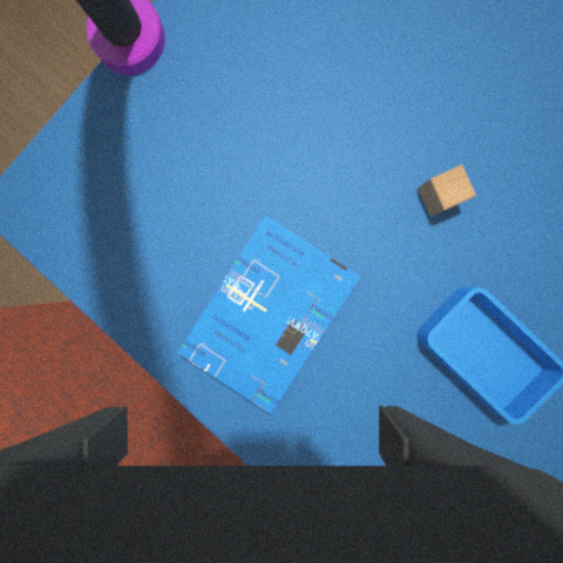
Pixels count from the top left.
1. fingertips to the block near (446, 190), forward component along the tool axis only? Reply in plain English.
The block near (446, 190) lies ahead of the gripper tips, along the gripper axis, by 25.5 centimeters.
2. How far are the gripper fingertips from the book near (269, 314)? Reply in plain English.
The gap between the jaw tips and the book near (269, 314) is about 27.7 centimeters.
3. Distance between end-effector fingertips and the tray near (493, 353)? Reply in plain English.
The Euclidean distance from the gripper fingertips to the tray near (493, 353) is 39.2 centimeters.
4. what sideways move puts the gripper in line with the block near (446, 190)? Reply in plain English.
The side-to-side move that centers the gripper on the block near (446, 190) is 19.0 centimeters right.
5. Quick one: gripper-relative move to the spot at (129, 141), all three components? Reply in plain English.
The move that takes the tool tip to the spot at (129, 141), in its own frame, is 18.2 centimeters left, 21.9 centimeters up and 30.2 centimeters forward.
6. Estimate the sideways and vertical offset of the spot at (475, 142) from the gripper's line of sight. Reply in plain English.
To center the spot at (475, 142) on the tool axis, the gripper moves 24.4 centimeters right and 21.2 centimeters up.
